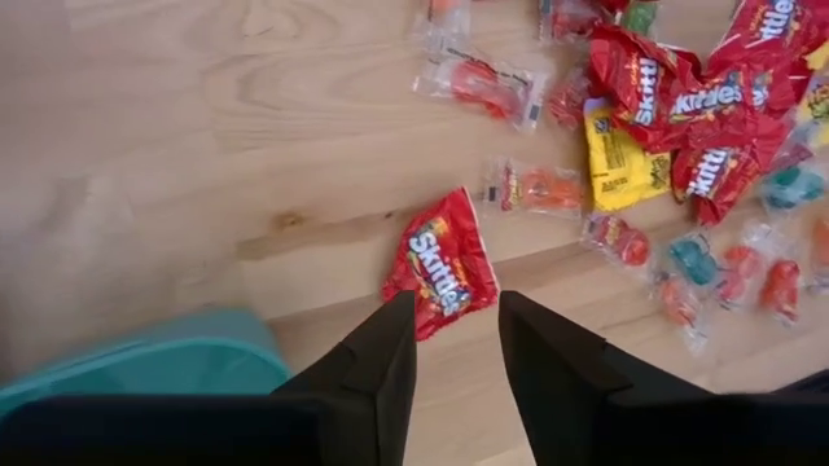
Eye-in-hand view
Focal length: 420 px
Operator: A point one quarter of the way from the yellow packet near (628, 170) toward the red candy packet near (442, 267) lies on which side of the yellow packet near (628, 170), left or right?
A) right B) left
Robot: B)
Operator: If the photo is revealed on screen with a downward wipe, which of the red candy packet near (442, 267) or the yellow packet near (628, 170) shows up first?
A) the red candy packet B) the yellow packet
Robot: B)
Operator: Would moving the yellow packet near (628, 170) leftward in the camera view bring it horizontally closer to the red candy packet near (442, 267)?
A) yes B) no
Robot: A)
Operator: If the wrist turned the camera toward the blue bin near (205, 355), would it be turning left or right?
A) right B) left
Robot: B)
